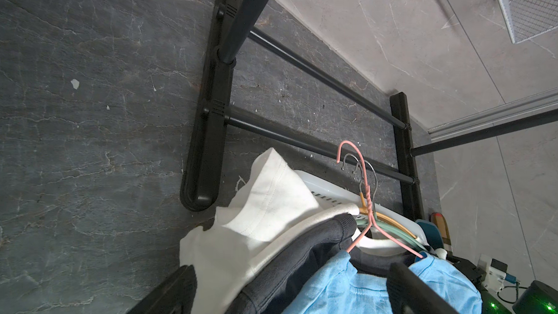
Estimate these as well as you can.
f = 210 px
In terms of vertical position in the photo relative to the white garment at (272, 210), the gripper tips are further down.
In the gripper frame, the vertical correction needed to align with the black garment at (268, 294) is 0.07 meters down.
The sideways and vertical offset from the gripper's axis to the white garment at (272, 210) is 0.02 meters left and 0.04 meters down.
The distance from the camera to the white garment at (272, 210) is 0.19 meters.
